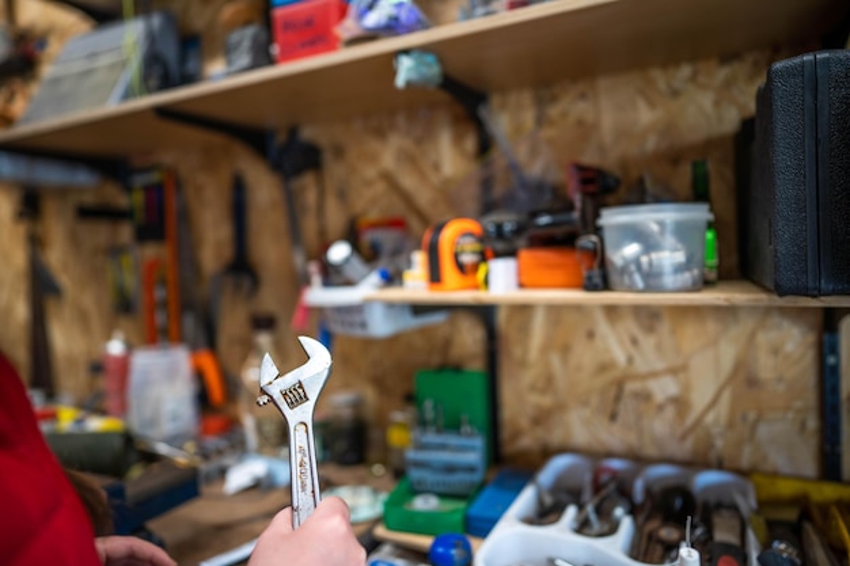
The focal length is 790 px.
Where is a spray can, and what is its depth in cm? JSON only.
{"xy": [116, 373], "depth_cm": 150.8}
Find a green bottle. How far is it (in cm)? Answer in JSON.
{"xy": [710, 230], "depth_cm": 99.8}
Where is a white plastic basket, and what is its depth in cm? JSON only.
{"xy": [365, 312], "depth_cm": 113.7}
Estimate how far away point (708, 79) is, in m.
1.101
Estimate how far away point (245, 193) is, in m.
1.505
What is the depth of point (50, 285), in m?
1.815
